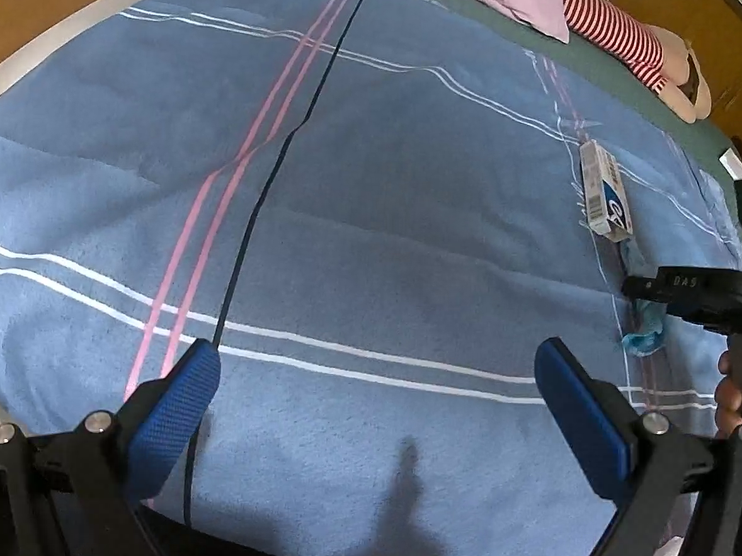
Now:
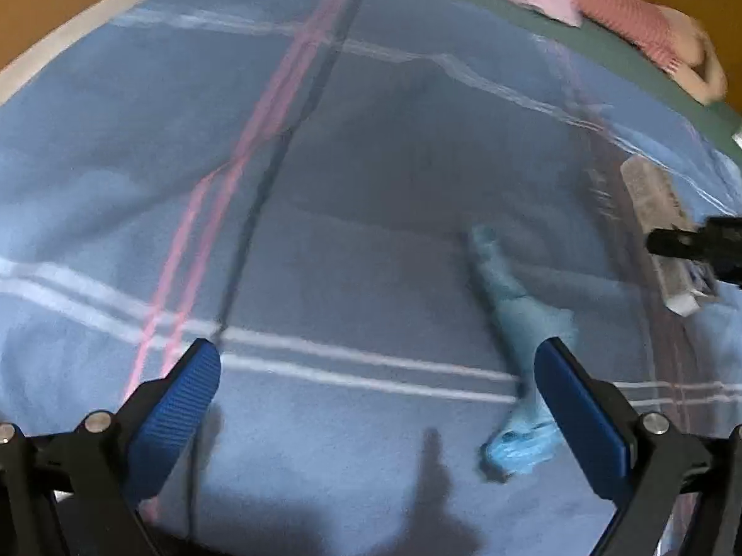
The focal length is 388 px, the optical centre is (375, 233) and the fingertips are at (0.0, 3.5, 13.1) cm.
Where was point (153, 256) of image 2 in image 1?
[157, 250]
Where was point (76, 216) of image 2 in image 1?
[80, 207]
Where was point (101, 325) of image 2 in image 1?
[105, 314]
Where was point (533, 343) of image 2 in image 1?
[516, 344]
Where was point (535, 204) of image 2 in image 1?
[519, 214]
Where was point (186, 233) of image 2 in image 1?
[189, 229]
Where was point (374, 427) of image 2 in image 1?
[366, 417]
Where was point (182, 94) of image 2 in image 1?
[187, 92]
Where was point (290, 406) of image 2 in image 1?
[286, 395]
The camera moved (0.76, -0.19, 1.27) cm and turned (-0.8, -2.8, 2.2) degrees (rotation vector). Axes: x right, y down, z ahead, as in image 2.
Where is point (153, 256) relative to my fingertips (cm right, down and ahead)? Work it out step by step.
In image 1: (157, 250)
Lens distortion: large, but it has little effect on this depth
Corrected for the turn = (157, 250) rotated by (0.8, 2.8, -2.2) degrees = (182, 252)
Parallax in x = 182 - 153 = 29 px
Pixels from centre = 182 - 375 = -193 px
Depth = (focal length · move right - pixels from centre · move ahead) / parallax = (388 · 0.76 - (-193) · 1.27) / 29 = (294.88 - (-245.11)) / 29 = 539.99 / 29 = 18.6 cm
Right of the camera ≈ -12.1 cm
Down from the camera ≈ 1.2 cm
Offset = (right, down, depth) - fingertips = (-12.1, 1.2, 18.6) - (0.0, 3.5, 13.1) = (-12.1, -2.3, 5.5) cm
If I closed now, would that point be between the fingertips? no
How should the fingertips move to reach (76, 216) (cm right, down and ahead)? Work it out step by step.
In image 1: (80, 207)
Lens distortion: too large to triangulate
Depth by eye ≈ 17.5 cm
Right of the camera ≈ -17.3 cm
Down from the camera ≈ -1.0 cm
Offset = (right, down, depth) - fingertips = (-17.3, -1.0, 17.5) - (0.0, 3.5, 13.1) = (-17.3, -4.5, 4.4) cm
If I closed now, would that point be between the fingertips? no
